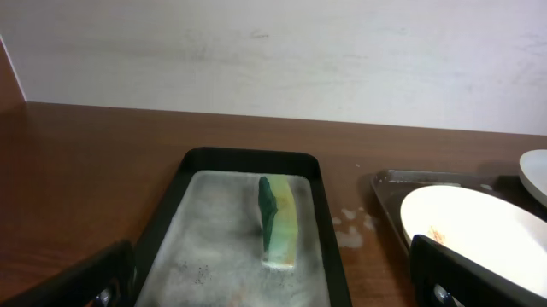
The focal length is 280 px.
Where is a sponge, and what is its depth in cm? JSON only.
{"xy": [276, 199], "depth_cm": 29.8}
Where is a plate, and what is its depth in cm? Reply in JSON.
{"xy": [481, 226], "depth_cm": 34.8}
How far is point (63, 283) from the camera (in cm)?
6.6
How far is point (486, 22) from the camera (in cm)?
51.8
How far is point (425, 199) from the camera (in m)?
0.368
